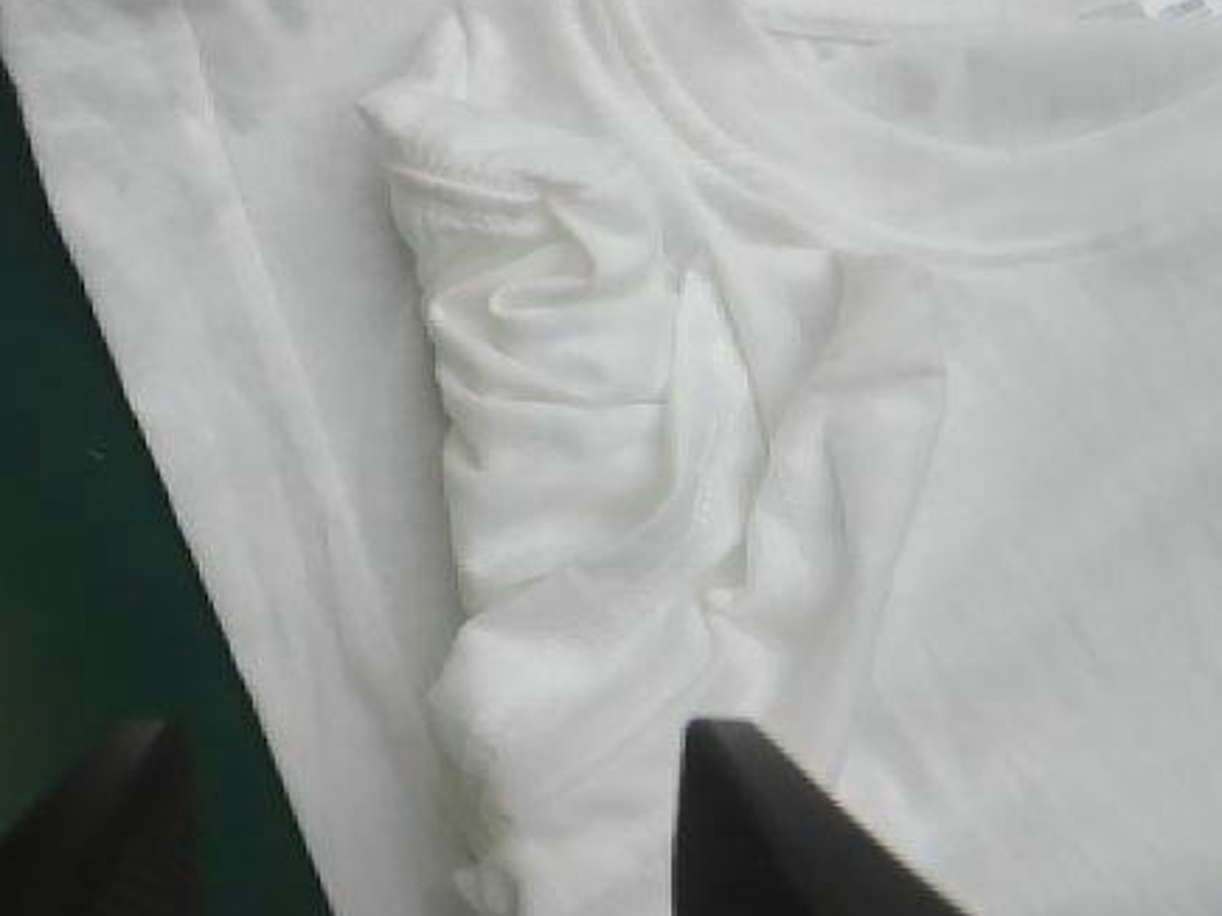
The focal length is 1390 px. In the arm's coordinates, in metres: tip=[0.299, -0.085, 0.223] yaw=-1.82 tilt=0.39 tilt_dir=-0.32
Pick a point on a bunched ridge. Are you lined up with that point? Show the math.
Bunched ridge: at (571, 495)
Where the gripper would land: (421, 638)
Error right in the image ≈ 0.029 m
Error up in the image ≈ 0.026 m
Image right, in the arm's axes = (cos(yaw), sin(yaw)) = (cos(-1.82), sin(-1.82)) = (-0.247, -0.969)
Image up, in the arm's axes = (-sin(yaw), cos(yaw)) = (0.969, -0.247)
Move = error right · image right + error up · image up = 0.029 · (-0.247, -0.969) + 0.026 · (0.969, -0.247) = (0.018, -0.035) m
New position = tip + move = (0.299, -0.085) + (0.018, -0.035) = (0.317, -0.120) m
Distance to move = √(0.018² + (-0.035)²) = 0.039 m
Lined up (within 0.02 m)? 0.039 ≥ 0.02, so no
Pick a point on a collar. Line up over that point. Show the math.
Collar: at (894, 186)
Where the gripper would land: (421, 638)
Error right in the image ≈ 0.093 m
Error up in the image ≈ 0.082 m
Image right, in the arm's axes = (cos(yaw), sin(yaw)) = (cos(-1.82), sin(-1.82)) = (-0.247, -0.969)
Image up, in the arm's axes = (-sin(yaw), cos(yaw)) = (0.969, -0.247)
Move = error right · image right + error up · image up = 0.093 · (-0.247, -0.969) + 0.082 · (0.969, -0.247) = (0.056, -0.110) m
New position = tip + move = (0.299, -0.085) + (0.056, -0.110) = (0.355, -0.195) m
Distance to move = √(0.056² + (-0.110)²) = 0.123 m
Lined up to begin with (within 0.02 m)? 0.123 ≥ 0.02, so no
